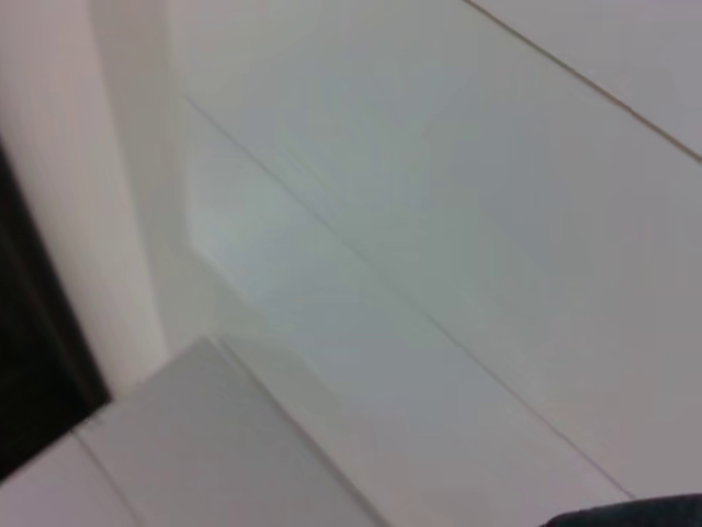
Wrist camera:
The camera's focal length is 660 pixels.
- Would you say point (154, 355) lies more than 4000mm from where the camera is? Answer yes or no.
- no
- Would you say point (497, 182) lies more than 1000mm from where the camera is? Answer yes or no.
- no
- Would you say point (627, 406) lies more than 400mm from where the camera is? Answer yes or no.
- yes
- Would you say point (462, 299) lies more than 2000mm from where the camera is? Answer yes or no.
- no
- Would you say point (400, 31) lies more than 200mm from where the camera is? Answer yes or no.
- yes
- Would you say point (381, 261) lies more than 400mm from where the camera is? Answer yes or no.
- yes
